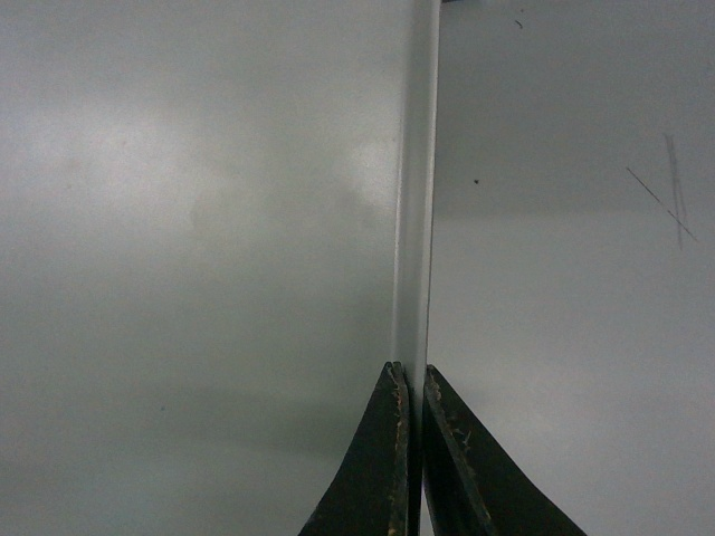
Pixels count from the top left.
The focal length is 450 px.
Along the viewing direction, how far away is the surface at <203, 487> (m)? Roughly is fine. Number only.
0.11

Tell me the distance from the camera to the surface at <221, 226>. Use m. Roughly is fine. Number only.
0.12

What distance separates the surface at <428, 470> from the camera (m)? Roughly is fine. Number only.
0.08

Estimate how far from the lens the surface at <312, 57> is. Use m. Roughly is fine. Number only.
0.12

The surface at <27, 80> is how far from the camera (m)? Roughly is fine. Number only.
0.13

